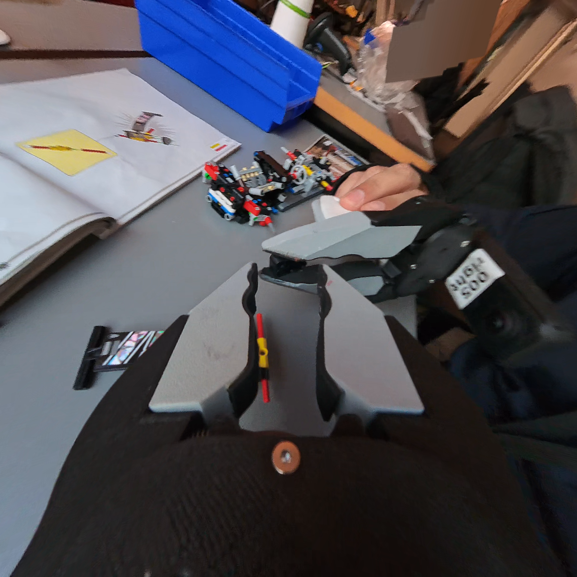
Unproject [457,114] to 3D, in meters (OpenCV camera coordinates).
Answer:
(3.224, -3.310, 4.617)

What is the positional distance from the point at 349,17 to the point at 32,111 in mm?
5557

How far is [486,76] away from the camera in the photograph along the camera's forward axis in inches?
170.79

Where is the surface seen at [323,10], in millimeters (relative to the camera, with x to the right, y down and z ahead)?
(553, -4401, 3826)

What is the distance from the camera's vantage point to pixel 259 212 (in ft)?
0.906

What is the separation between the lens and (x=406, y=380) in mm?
69

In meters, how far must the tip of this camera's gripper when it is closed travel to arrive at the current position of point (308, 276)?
0.017

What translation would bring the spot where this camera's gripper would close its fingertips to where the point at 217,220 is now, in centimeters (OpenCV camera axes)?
(-8.1, -6.2, 12.3)

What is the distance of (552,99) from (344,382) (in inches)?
57.81

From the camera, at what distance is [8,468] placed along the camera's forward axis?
0.119 metres

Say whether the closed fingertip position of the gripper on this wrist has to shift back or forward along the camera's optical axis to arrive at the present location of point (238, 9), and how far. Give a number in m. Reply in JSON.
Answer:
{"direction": "forward", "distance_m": 0.344}

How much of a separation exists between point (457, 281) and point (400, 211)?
3.77 inches

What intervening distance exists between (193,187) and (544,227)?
429 millimetres

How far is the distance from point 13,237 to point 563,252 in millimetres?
502

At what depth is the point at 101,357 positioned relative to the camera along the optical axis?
150 millimetres

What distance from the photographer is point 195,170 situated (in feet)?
0.994

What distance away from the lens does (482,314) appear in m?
0.171

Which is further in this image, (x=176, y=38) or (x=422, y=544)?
(x=176, y=38)

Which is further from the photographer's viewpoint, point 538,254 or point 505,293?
point 538,254

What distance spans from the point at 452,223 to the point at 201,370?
180 mm

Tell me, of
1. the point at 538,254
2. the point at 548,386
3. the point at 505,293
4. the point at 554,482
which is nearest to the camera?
the point at 505,293

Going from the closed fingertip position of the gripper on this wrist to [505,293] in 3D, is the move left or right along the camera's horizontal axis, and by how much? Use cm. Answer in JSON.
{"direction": "right", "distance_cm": 14.2}

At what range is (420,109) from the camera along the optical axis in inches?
39.63

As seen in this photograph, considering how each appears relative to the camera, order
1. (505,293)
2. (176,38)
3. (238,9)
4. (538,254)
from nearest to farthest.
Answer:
1. (505,293)
2. (538,254)
3. (176,38)
4. (238,9)

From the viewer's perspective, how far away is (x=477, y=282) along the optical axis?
0.179 metres

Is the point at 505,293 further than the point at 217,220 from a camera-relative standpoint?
No

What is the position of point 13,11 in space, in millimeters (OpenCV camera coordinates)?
(-381, -383, 335)
